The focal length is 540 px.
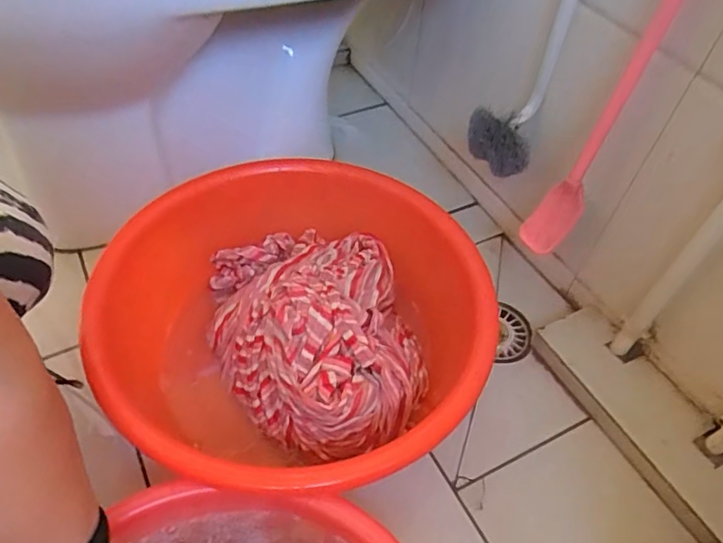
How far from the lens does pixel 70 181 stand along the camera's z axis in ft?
2.30

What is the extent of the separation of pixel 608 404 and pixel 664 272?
17.0cm

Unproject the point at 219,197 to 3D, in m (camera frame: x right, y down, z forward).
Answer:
(-0.186, -0.097, 0.701)

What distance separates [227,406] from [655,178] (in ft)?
1.84

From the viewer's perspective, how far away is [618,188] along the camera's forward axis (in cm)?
66.9

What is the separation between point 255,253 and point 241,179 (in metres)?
0.10

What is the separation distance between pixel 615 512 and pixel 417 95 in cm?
79.0

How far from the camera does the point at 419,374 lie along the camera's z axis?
0.63m

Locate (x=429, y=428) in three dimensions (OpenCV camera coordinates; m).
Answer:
(0.061, 0.143, 0.482)

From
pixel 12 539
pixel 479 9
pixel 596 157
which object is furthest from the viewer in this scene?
pixel 479 9

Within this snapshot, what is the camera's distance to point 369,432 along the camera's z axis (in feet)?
1.85

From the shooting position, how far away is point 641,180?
634 mm

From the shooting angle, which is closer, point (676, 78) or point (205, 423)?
point (676, 78)

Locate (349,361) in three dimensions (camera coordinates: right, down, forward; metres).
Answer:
(-0.013, 0.094, 0.557)

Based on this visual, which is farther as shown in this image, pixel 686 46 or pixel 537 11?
pixel 537 11

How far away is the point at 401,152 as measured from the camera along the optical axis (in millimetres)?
1000

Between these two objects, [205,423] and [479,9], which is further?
[479,9]

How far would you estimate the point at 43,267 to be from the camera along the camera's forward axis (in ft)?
1.33

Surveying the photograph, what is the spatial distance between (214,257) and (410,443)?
38.9cm

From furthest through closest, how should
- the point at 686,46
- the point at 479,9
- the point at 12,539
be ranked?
the point at 479,9 → the point at 686,46 → the point at 12,539

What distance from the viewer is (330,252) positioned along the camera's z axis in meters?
0.68

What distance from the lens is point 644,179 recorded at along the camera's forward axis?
0.63 meters

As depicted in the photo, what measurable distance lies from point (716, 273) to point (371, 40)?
0.73 metres
